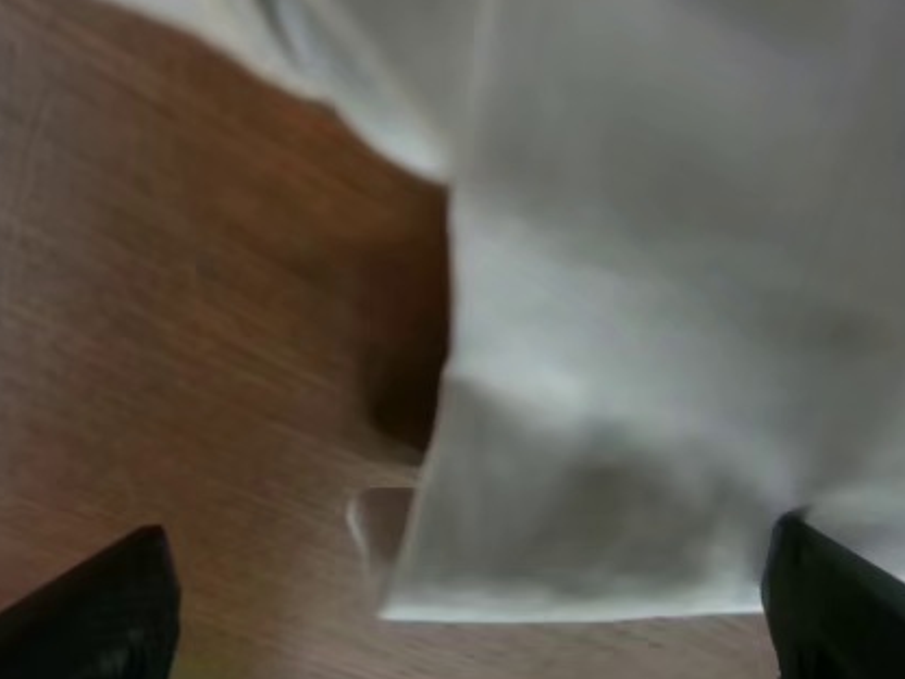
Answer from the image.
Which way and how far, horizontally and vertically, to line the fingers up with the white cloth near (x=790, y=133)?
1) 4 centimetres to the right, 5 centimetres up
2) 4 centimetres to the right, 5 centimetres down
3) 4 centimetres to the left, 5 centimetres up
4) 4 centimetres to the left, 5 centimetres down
1)
